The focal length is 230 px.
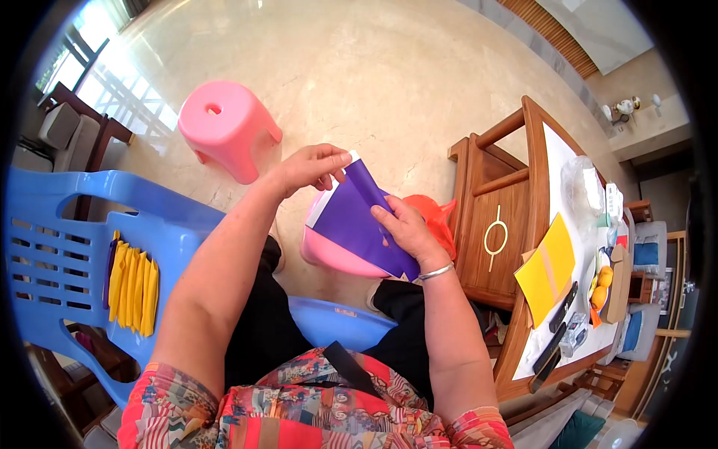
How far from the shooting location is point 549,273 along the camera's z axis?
39.7cm

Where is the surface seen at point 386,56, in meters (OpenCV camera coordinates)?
(0.161, -0.932, 0.977)

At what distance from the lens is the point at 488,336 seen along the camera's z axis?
2.417 feet

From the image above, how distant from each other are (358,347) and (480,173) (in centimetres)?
72.9

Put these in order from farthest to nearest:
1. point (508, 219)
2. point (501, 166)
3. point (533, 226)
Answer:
point (501, 166) → point (508, 219) → point (533, 226)

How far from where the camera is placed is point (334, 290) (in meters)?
0.850

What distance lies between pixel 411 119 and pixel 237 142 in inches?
29.77

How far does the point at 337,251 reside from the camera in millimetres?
577

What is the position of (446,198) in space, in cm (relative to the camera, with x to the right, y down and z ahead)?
(39.3, -13.7, 95.2)

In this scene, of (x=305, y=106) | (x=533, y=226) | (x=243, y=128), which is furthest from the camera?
(x=305, y=106)

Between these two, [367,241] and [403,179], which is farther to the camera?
[403,179]

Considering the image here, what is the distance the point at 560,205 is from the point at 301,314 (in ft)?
2.418

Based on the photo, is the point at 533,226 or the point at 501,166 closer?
the point at 533,226

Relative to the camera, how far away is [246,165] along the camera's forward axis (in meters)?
0.786

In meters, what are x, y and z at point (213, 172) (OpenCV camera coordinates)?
(-0.662, -0.261, 0.889)

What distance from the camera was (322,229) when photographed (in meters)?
0.566

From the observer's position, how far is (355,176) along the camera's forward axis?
0.403m

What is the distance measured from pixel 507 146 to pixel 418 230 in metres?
1.158

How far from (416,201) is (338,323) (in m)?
0.540

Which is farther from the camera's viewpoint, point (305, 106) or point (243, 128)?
point (305, 106)

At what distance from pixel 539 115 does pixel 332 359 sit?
805mm

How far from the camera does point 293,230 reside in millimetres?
851

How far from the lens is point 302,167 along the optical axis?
0.332 meters
